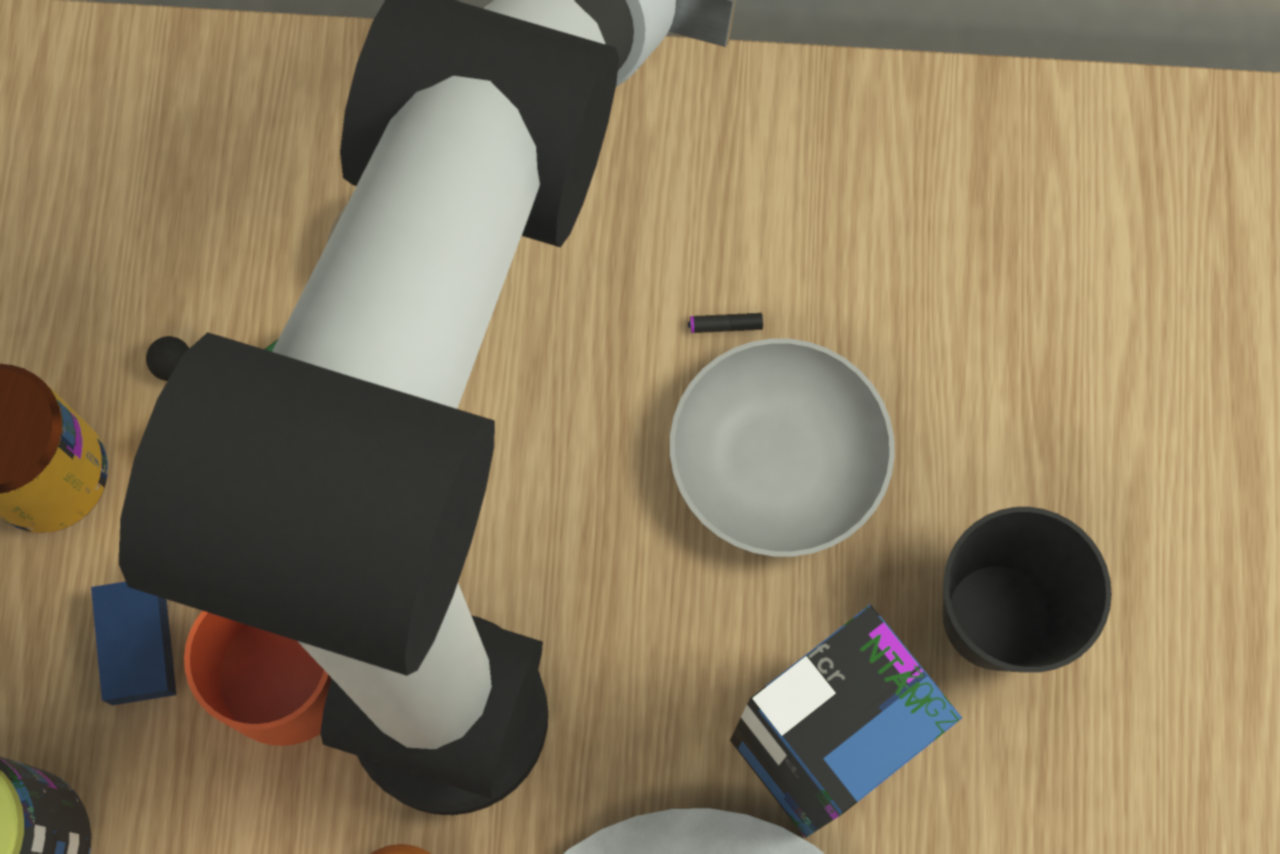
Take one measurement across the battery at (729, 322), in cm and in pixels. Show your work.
True size ≈ 4.5 cm
Opposite edges: (688, 324), (762, 321)
Size in pixels = √((762 − 688)² + (324 − 321)²) = 74 px
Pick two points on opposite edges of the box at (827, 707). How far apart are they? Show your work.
True size ≈ 6.9 cm
Opposite edges: (793, 664), (885, 779)
Size in pixels = √((885 − 793)² + (779 − 664)²) = 147 px
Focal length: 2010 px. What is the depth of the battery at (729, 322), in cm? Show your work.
Depth = focal length × true size ÷ size in pixels = 2010 × 4.5 ÷ 74 = 122.2 cm
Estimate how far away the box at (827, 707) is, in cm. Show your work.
Depth = focal length × true size ÷ size in pixels = 2010 × 6.9 ÷ 147 = 94.3 cm
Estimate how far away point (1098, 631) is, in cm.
108.5
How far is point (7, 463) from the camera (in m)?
1.086
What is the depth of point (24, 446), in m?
1.089
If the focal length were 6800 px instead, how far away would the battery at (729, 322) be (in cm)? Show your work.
Depth = focal length × true size ÷ size in pixels = 6800 × 4.5 ÷ 74 = 413.5 cm
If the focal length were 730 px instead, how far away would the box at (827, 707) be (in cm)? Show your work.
Depth = focal length × true size ÷ size in pixels = 730 × 6.9 ÷ 147 = 34.3 cm
